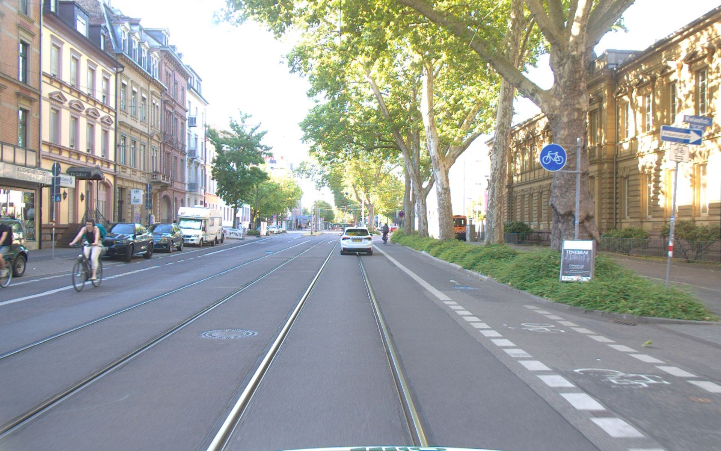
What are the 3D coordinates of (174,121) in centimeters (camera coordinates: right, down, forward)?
(-1860, -919, 5860)

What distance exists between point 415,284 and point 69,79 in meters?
28.8

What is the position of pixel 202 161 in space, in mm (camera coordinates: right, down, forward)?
(-19469, -6854, 72214)

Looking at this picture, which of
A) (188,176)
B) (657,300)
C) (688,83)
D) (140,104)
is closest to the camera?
(657,300)

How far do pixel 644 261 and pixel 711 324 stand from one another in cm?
1655

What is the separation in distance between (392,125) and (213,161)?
103 feet

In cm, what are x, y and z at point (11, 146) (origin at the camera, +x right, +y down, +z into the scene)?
(-1725, -350, 2948)

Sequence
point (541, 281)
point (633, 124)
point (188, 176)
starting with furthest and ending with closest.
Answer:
point (188, 176)
point (633, 124)
point (541, 281)

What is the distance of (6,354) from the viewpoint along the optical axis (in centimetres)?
716

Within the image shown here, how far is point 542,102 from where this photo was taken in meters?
15.7

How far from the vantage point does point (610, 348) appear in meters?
8.01

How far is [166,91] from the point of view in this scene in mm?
54407

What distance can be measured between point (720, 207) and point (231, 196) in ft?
177

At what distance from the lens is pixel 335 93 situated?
147 ft

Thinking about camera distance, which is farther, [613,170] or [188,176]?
[188,176]

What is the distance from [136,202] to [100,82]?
30.8 ft

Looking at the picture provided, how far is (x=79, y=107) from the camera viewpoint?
37050 millimetres

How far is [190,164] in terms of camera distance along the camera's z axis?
6620 cm

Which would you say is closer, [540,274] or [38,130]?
[540,274]

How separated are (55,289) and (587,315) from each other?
40.7 feet

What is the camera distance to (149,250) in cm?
3048

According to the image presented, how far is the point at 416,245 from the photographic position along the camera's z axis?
1530 inches

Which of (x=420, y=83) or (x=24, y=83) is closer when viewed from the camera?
(x=420, y=83)
